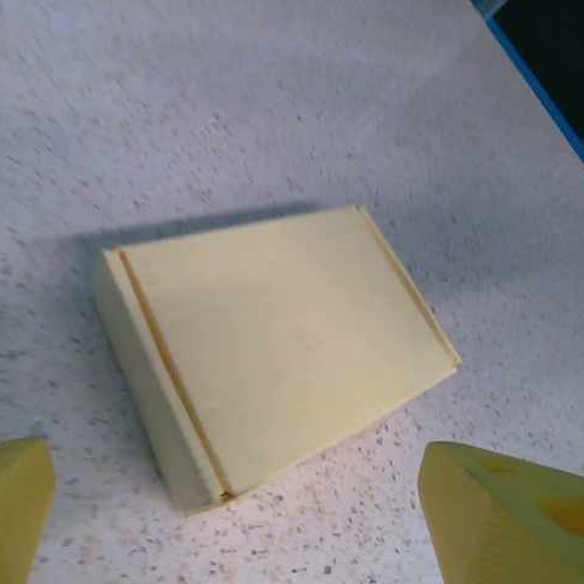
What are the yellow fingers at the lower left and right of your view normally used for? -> Gripping objects
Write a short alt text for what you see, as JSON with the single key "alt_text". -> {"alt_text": "A closed cream box on a speckled surface, with yellow gripper fingers at the lower edges of the view"}
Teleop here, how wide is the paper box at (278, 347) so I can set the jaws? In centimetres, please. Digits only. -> 10.1
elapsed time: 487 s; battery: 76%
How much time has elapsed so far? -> 487 s
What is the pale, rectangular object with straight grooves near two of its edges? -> A closed box
